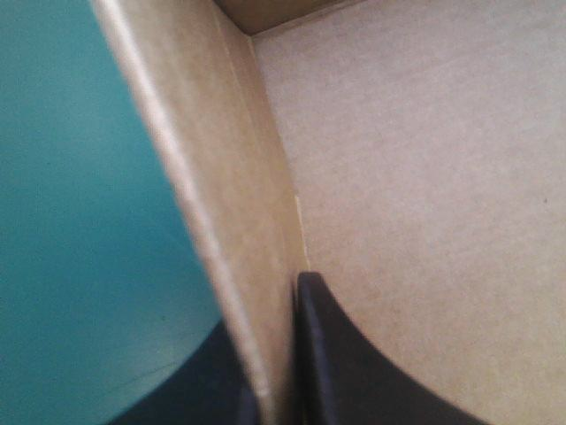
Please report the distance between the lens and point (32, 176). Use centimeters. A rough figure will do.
24
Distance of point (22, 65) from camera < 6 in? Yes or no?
no
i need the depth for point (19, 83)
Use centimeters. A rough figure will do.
24
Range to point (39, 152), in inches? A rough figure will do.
9
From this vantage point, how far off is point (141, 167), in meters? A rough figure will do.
0.24
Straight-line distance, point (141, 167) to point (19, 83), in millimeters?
82
